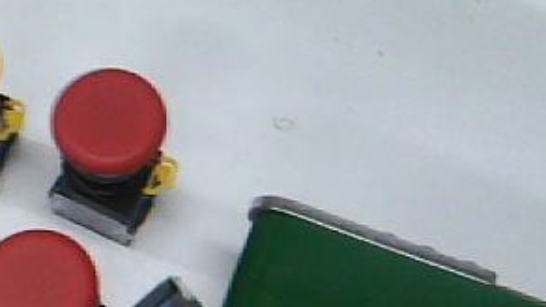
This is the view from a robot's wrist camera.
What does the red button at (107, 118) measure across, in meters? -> Looks like 0.036 m.
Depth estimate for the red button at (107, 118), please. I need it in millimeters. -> Depth: 295 mm.
